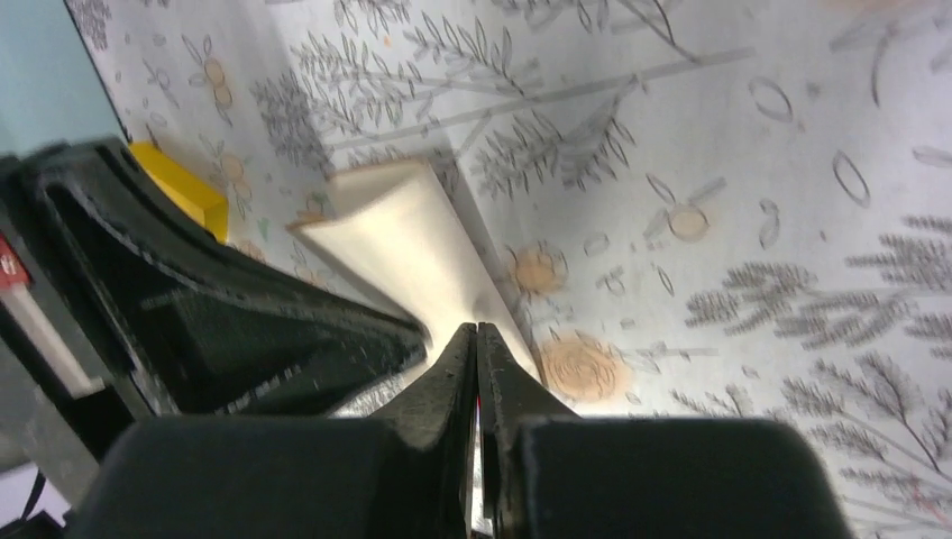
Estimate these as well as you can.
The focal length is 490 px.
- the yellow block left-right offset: left by 11.7 centimeters
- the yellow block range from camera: 20.2 centimeters
